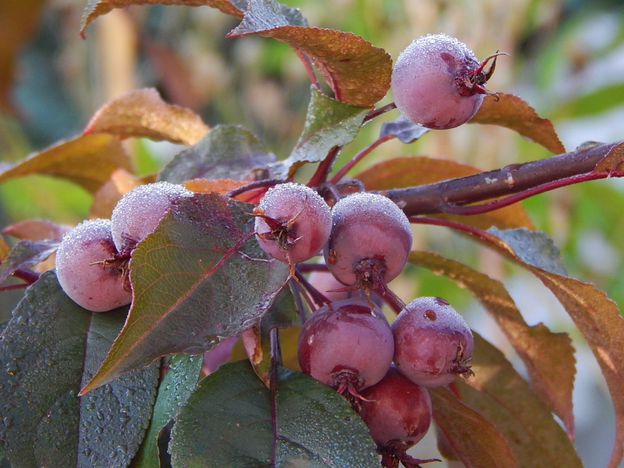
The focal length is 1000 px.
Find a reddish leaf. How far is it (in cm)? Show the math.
Location: (194, 284)
Endpoints: (85, 391), (250, 207)
Size in pixels = √((250 − 85)² + (391 − 207)²) = 247 px
True size ≈ 5.5 cm
Depth = focal length × true size / size in pixels = 1000 × 5.5 / 247 = 22.3 cm
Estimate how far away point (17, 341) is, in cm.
23.9
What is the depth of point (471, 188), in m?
0.274
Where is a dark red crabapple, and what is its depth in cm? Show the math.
Location: (439, 82)
Endpoints: (391, 83), (488, 78)
Size in pixels = √((488 − 391)² + (83 − 78)²) = 97 px
True size ≈ 2.4 cm
Depth = focal length × true size / size in pixels = 1000 × 2.4 / 97 = 24.7 cm
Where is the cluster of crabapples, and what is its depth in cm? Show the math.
Location: (359, 319)
Endpoints: (301, 184), (427, 430)
Size in pixels = √((427 − 301)² + (430 − 184)²) = 276 px
True size ≈ 6.4 cm
Depth = focal length × true size / size in pixels = 1000 × 6.4 / 276 = 23.2 cm
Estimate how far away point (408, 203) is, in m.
0.278
